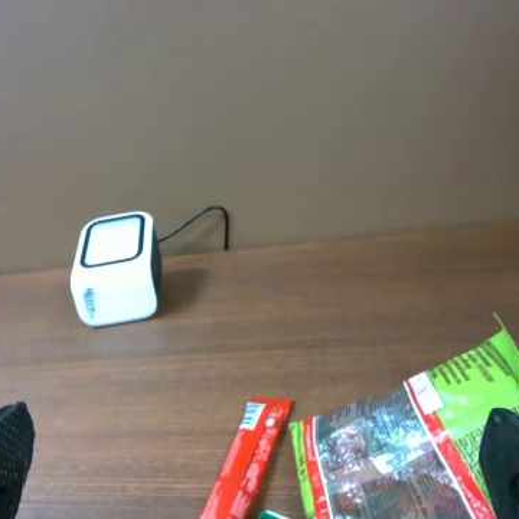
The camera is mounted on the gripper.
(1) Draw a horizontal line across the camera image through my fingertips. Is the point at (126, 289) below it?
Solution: No.
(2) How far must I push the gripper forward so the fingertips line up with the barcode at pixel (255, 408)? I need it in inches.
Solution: It's 8.1 in.
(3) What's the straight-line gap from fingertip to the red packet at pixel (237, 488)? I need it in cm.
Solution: Estimated at 23.0 cm.
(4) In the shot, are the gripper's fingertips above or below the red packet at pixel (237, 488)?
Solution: The gripper's fingertips appear above the red packet at pixel (237, 488) in the shot.
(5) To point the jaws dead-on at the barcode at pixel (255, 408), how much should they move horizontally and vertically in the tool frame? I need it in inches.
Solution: Move the gripper 0.1 in to the left and 7.2 in down.
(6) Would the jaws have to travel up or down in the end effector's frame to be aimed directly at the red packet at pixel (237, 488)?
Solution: It's down.
